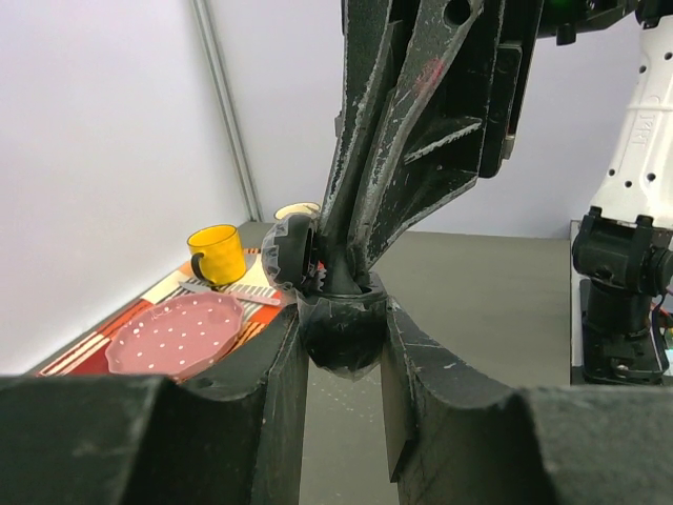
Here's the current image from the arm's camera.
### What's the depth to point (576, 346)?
48.3 centimeters

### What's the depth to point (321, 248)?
11.9 centimeters

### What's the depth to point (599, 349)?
45.9 centimeters

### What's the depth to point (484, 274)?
65.4 centimeters

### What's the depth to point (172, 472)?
4.0 centimeters

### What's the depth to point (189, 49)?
85.9 centimeters

